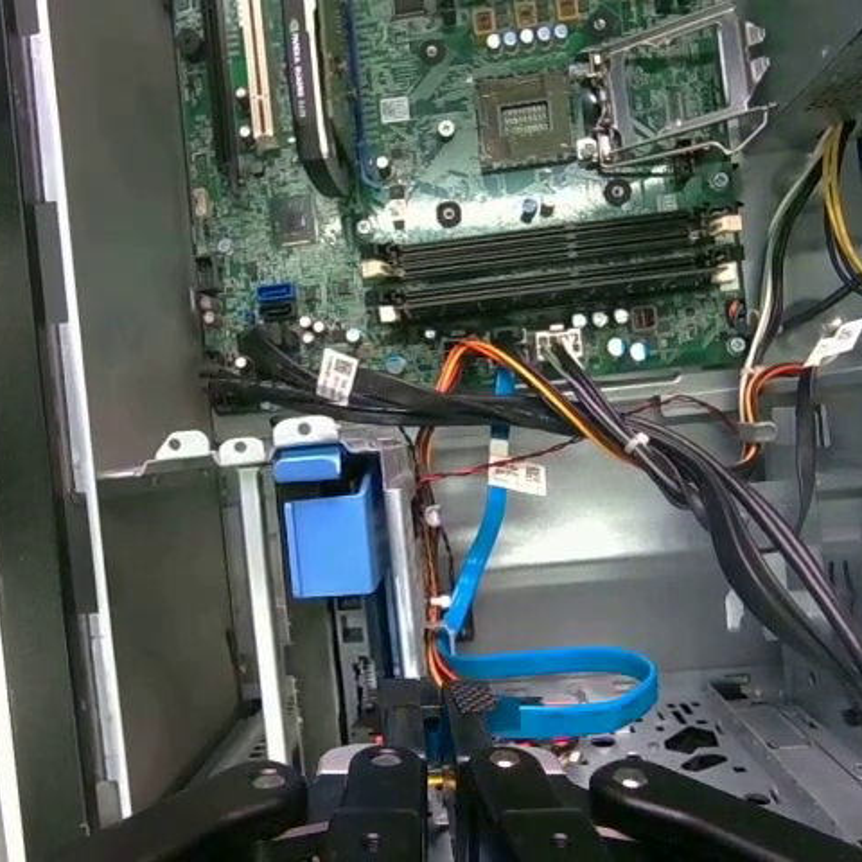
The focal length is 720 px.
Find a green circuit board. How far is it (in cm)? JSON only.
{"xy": [433, 72], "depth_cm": 32.5}
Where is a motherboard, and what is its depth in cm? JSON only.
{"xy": [421, 175], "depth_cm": 32.6}
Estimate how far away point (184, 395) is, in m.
0.30
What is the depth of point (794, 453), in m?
0.27
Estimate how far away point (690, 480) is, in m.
0.26
